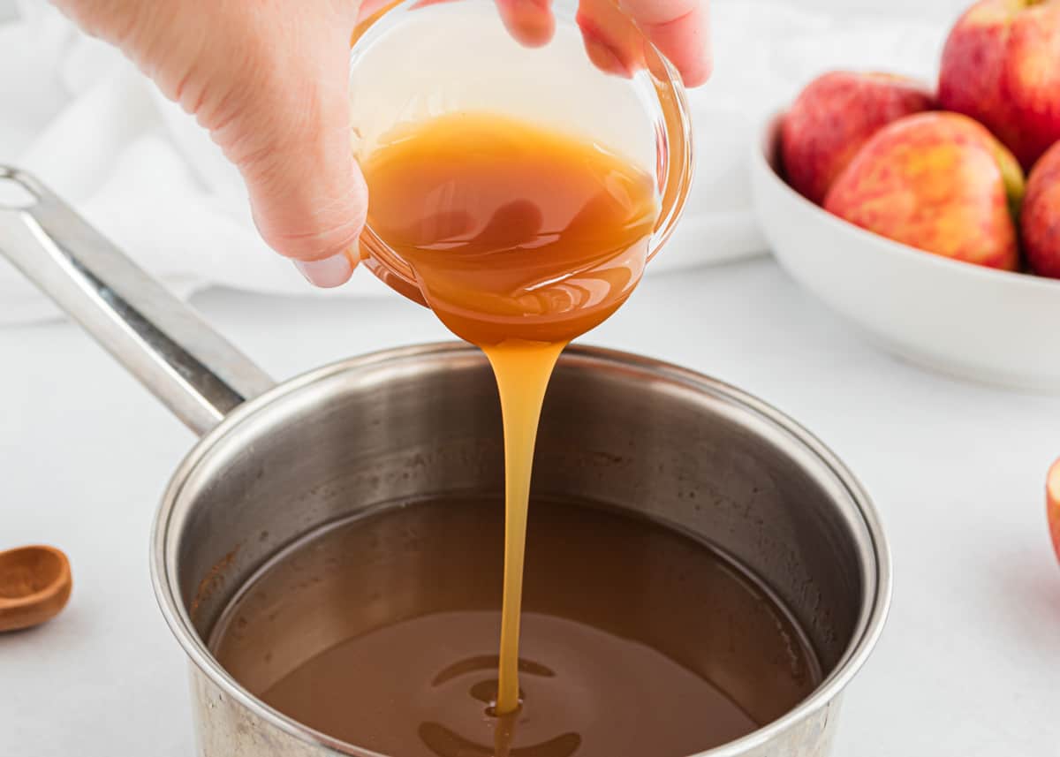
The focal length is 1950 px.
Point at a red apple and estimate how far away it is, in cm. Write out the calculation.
Pixel: (935, 189)
Opposite edges: (848, 165), (1018, 206)
Apparent size = √((1018 − 848)² + (206 − 165)²) = 175 px
Actual size ≈ 6.6 cm
Distance = focal length × actual size / apparent size = 1950 × 6.6 / 175 = 73.5 cm
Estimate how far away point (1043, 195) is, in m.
0.725
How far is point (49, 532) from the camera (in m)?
0.645
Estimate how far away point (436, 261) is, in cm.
54.4
